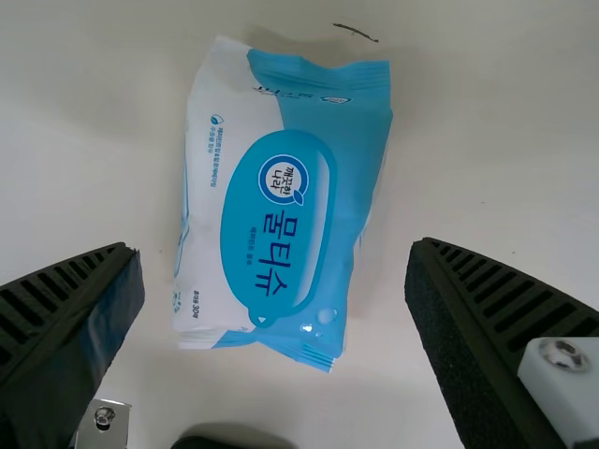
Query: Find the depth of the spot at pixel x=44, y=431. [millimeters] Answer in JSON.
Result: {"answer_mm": 69}
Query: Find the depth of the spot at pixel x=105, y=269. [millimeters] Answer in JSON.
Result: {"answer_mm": 99}
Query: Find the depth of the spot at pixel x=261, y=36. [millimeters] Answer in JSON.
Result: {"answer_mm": 175}
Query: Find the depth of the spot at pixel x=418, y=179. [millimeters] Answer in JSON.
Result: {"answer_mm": 193}
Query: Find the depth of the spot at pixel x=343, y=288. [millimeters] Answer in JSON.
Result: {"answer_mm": 154}
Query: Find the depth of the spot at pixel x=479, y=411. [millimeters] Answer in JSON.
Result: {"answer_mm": 70}
